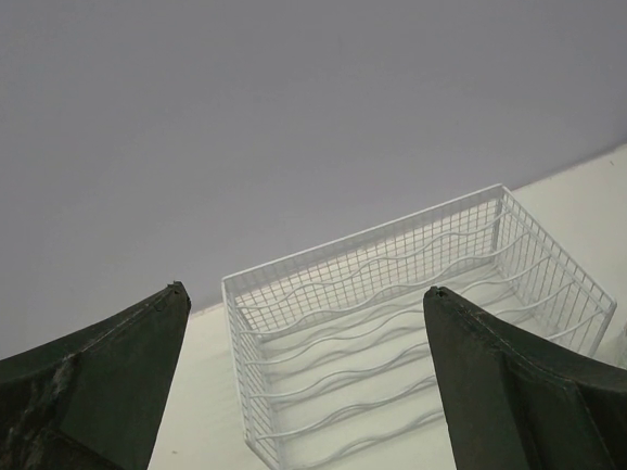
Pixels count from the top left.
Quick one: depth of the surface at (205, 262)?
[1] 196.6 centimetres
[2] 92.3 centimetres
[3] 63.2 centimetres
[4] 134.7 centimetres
[3]
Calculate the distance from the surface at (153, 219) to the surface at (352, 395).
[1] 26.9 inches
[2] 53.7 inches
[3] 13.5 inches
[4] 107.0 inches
[3]
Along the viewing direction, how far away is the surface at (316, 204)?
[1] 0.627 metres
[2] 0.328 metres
[1]
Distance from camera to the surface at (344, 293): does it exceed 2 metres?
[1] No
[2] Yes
[1]
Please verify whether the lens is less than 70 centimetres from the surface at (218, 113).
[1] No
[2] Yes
[2]
